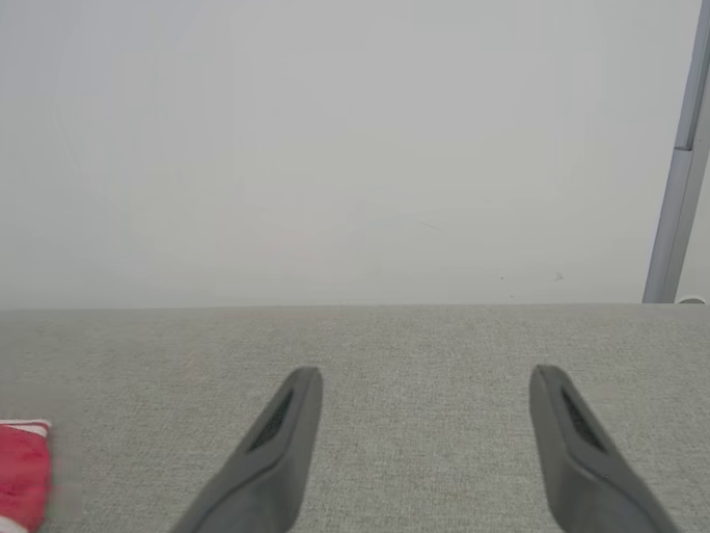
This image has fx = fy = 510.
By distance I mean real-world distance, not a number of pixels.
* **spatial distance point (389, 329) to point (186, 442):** 6.3 in
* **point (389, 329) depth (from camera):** 15.0 in
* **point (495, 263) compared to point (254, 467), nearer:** Point (254, 467)
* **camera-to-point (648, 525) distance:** 2.4 in
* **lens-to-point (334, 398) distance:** 12.0 in
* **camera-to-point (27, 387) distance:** 13.8 in
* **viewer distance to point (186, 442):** 11.1 in
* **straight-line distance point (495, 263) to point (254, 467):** 20.4 in
